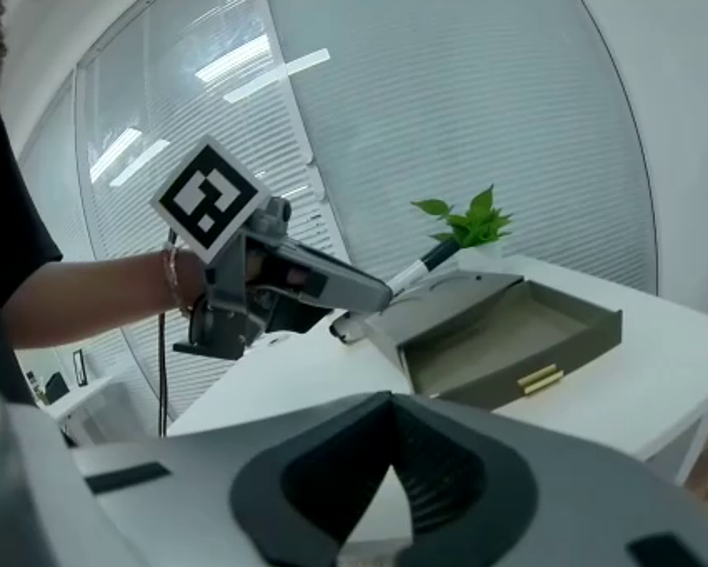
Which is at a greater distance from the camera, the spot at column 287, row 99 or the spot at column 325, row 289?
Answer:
spot at column 287, row 99
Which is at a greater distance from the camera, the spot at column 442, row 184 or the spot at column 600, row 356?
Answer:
spot at column 442, row 184
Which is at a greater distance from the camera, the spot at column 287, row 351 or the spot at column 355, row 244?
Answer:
spot at column 355, row 244
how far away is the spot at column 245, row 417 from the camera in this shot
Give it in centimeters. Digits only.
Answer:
36.5
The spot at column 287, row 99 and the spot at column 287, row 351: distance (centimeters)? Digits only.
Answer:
68.0
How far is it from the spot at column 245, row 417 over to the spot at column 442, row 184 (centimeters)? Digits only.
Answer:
68.1
